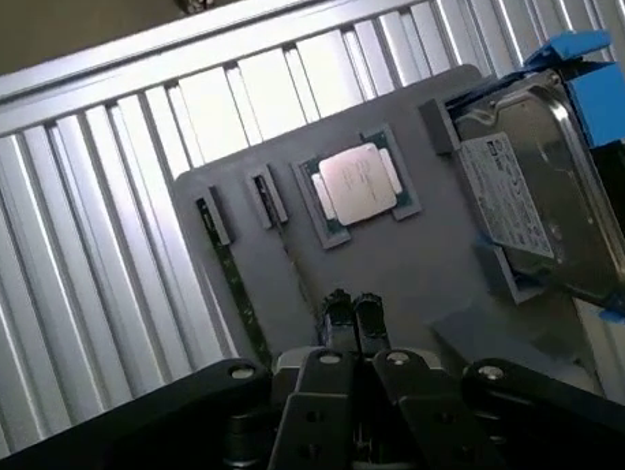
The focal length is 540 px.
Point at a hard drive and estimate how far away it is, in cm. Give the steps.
Location: (569, 206)
Edge pixels: (520, 77), (607, 308)
Size in the image = √((607 − 520)² + (308 − 77)²) = 247 px
Physical size ≈ 10.0 cm
Distance from the camera = focal length × physical size ÷ size in the image = 540 × 10.0 ÷ 247 = 21.9 cm
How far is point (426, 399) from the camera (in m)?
0.091
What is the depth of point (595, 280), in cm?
21.4
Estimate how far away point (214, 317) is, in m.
0.335
